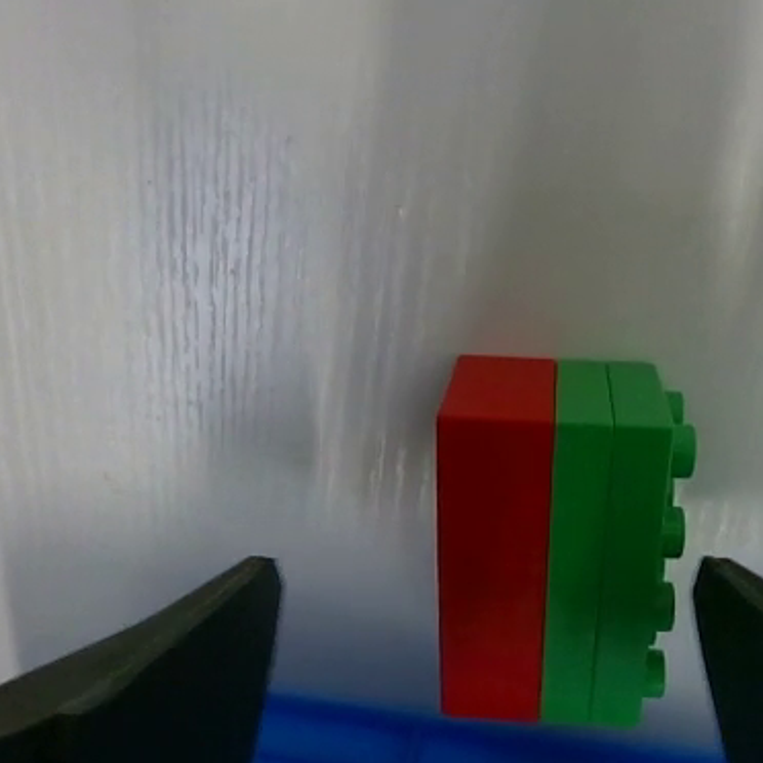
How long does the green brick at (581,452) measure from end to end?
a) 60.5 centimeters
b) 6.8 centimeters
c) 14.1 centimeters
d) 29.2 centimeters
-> b
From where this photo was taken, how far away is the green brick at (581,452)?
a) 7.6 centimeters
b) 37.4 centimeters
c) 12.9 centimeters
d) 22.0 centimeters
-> c
